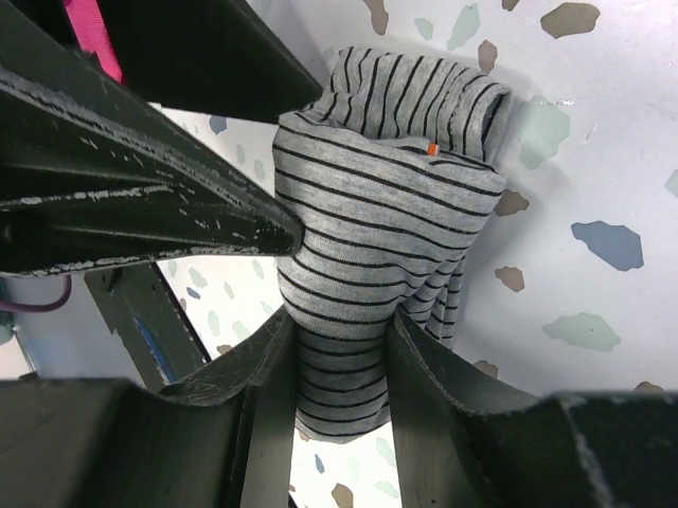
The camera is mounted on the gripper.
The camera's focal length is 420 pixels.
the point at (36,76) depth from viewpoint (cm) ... 7.3
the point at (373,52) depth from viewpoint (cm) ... 13.9
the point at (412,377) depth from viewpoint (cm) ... 9.2
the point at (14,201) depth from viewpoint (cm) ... 9.0
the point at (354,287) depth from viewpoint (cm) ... 11.7
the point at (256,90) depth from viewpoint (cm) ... 14.6
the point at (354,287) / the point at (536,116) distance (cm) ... 7.2
